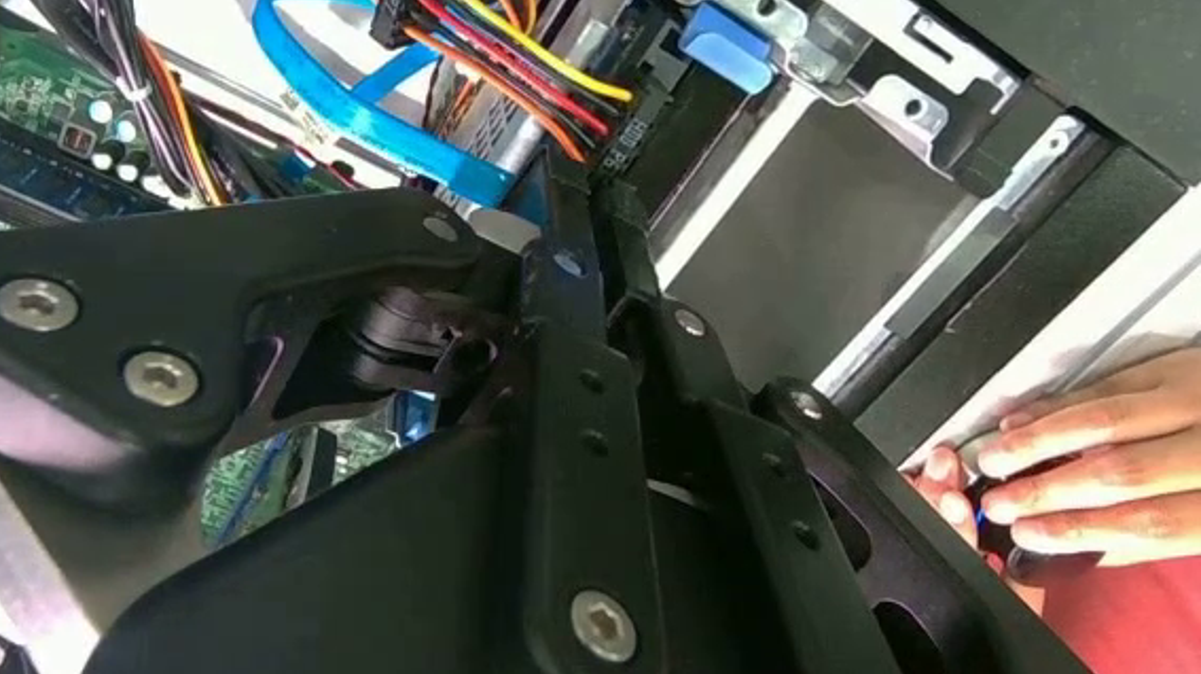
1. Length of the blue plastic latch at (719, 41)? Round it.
2 cm
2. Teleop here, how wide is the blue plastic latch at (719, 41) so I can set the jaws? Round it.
1 cm
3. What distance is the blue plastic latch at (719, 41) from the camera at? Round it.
14 cm
